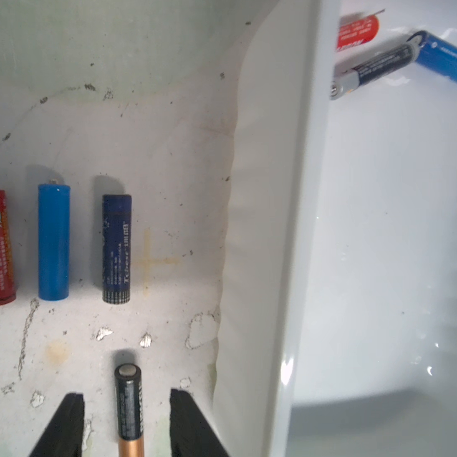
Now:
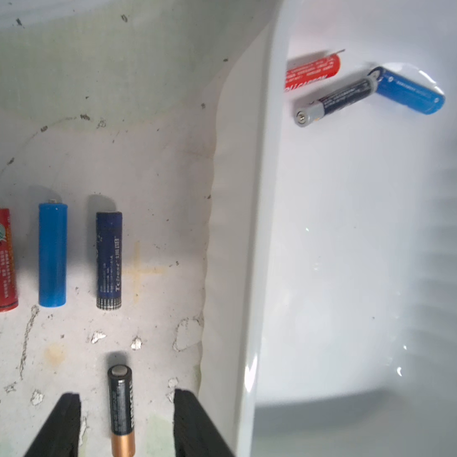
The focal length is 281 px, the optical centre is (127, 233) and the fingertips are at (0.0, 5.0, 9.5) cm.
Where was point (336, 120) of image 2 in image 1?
[370, 93]
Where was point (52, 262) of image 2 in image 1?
[54, 251]
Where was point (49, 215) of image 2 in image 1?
[50, 198]
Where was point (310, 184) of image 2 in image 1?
[340, 164]
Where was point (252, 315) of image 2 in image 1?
[290, 310]
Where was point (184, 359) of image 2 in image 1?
[197, 357]
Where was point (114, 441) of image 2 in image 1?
[121, 446]
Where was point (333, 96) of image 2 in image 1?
[370, 63]
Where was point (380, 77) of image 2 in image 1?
[422, 43]
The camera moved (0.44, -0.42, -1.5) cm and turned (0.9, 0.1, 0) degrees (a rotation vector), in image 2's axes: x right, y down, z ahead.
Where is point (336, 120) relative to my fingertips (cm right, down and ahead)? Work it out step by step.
In image 1: (370, 93)
Lens distortion: small
With the camera's turn undone = (370, 93) rotated by (-0.9, -0.1, 0) degrees = (367, 99)
Parallax in x = 367 − 336 = 31 px
Pixels from centre = 367 − 127 = 240 px
Depth = (focal length × move right − pixels from centre × move ahead) / parallax = (281 × 0.44 − 240 × (-1.5)) / 31 = (123.64 − (-360)) / 31 = 483.64 / 31 = 15.6 cm
Right of the camera ≈ 11.6 cm
Down from the camera ≈ -5.9 cm
From the fingertips = (right, down, depth) − fingertips = (11.6, -5.9, 15.6) − (0.0, 5.0, 9.5) = (11.6, -10.9, 6.1) cm
Between the fingers? no
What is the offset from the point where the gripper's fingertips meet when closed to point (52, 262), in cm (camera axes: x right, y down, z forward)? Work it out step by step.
In image 1: (54, 251)
Lens distortion: small
With the camera's turn undone = (54, 251) rotated by (-0.9, -0.1, 0) degrees = (53, 255)
Parallax in y = 255 − 262 = -7 px, too small to triangulate
Estimated depth ≈ 13.8 cm
Right of the camera = (x − centre x) × depth / focal length = (52 − 127) × 13.8 / 281 = -3.7 cm
Down from the camera = (y − centre y) × depth / focal length = (262 − 233) × 13.8 / 281 = 1.4 cm
From the fingertips = (right, down, depth) − fingertips = (-3.7, 1.4, 13.8) − (0.0, 5.0, 9.5) = (-3.7, -3.6, 4.3) cm
Between the fingers? no
